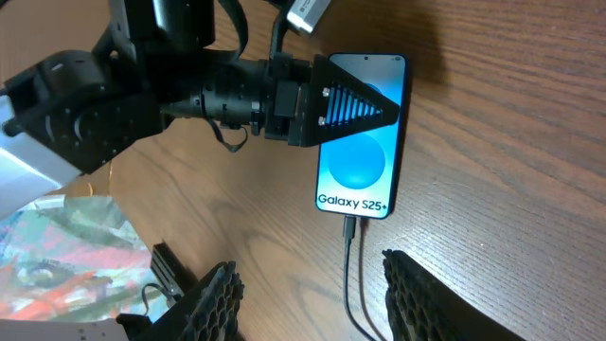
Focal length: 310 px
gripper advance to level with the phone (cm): 19.9
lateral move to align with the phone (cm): 5.5 right
